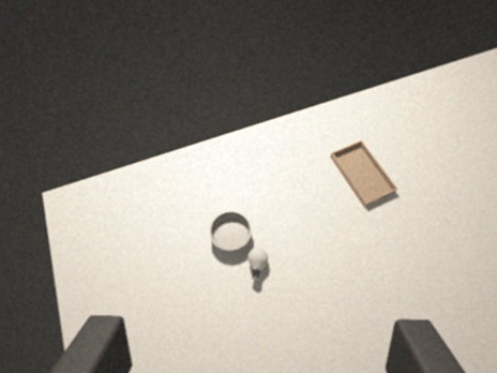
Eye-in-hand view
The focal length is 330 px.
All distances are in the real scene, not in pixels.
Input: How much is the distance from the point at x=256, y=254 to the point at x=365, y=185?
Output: 0.20 meters
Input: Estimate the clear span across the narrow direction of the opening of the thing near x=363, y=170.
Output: 0.05 meters
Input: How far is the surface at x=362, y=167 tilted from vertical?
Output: 90 deg
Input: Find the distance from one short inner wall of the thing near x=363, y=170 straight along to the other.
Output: 0.09 meters
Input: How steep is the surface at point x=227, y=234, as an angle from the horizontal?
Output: 0 deg
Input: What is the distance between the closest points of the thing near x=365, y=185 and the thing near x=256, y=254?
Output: 0.16 meters
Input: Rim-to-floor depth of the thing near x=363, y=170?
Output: 0.01 meters
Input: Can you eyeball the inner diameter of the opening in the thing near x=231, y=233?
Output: 0.05 meters
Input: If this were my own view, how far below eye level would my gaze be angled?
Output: 62 deg
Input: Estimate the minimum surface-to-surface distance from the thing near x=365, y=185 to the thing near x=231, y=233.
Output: 0.16 meters
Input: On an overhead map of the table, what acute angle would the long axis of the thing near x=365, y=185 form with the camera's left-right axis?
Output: 65 deg
